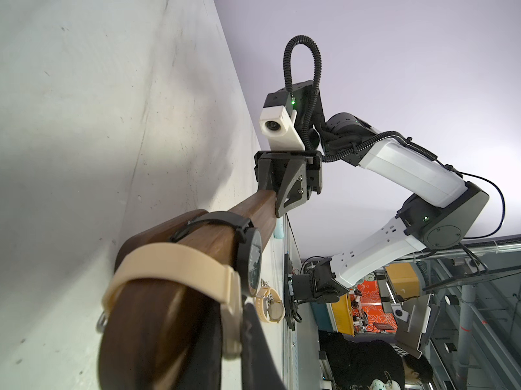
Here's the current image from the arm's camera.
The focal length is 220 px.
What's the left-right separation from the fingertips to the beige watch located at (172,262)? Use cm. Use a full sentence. The arm's lateral step to align the jaws with the beige watch located at (172,262) is 2.2cm left.
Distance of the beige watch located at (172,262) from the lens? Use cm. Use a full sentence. The depth at the beige watch located at (172,262) is 7.7cm.
